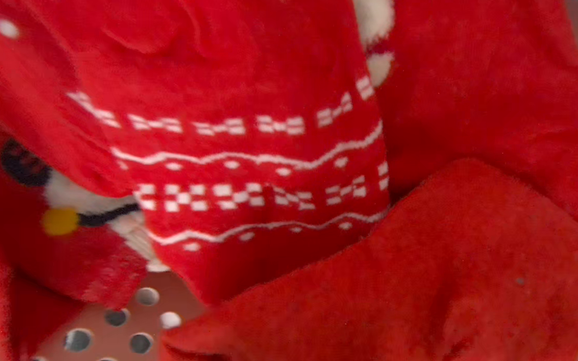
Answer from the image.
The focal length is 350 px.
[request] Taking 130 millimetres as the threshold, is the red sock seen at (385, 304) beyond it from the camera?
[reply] No.
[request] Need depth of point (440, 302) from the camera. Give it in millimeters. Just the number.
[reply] 90
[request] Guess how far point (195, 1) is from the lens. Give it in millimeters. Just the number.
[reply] 89
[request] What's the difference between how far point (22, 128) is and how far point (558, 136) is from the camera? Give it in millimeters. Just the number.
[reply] 45
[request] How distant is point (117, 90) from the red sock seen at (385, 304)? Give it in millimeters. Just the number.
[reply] 88
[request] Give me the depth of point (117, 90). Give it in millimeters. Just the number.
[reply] 104
